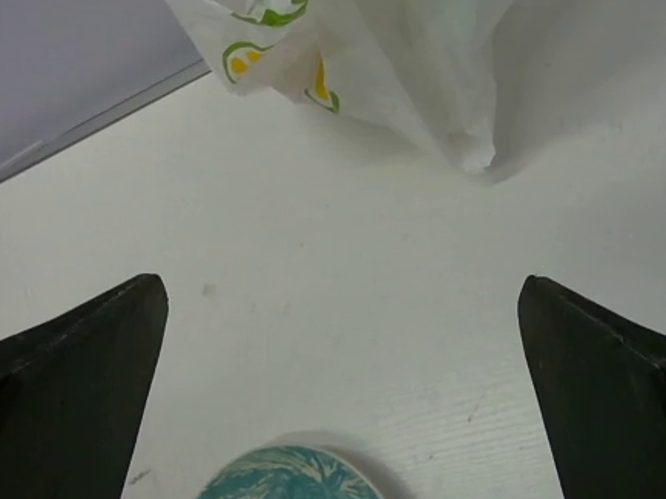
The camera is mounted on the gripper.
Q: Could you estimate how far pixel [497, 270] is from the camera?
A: 40.6 centimetres.
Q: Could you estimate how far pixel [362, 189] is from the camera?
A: 48.3 centimetres.
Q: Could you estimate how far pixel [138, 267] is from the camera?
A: 60.4 centimetres.
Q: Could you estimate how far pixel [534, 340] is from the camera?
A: 13.4 centimetres.
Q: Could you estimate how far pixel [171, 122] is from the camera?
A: 65.2 centimetres.
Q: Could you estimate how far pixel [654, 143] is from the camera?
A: 37.5 centimetres.
